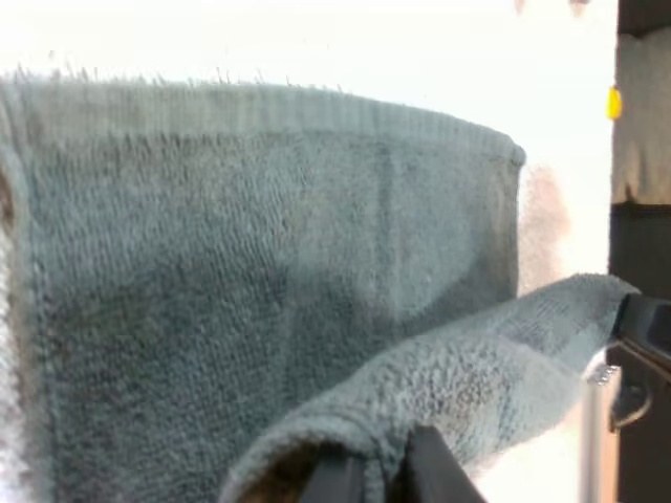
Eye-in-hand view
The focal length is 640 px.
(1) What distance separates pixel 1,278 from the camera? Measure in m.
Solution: 0.091 m
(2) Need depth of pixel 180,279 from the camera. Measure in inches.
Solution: 4.4 in
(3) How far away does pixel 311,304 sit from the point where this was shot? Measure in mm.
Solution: 140 mm
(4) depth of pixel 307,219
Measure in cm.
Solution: 13.7 cm
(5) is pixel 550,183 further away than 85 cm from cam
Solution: No
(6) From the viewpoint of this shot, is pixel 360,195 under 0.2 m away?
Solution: Yes
